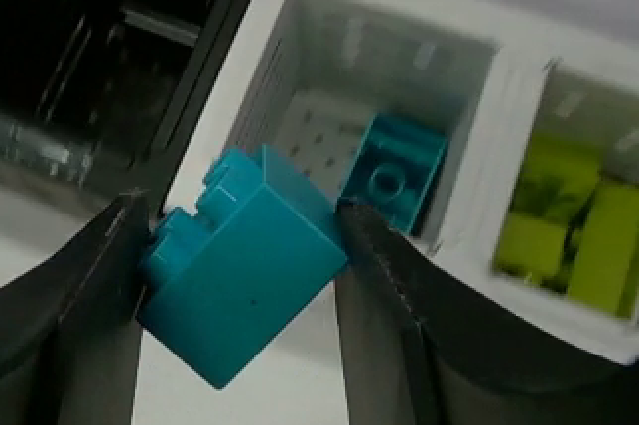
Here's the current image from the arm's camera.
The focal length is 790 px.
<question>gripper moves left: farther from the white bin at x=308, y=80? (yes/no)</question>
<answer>Yes.</answer>
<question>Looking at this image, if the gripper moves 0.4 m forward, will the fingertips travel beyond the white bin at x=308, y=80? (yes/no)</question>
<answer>Yes.</answer>
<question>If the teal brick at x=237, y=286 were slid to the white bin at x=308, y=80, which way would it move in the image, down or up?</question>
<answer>Up.</answer>
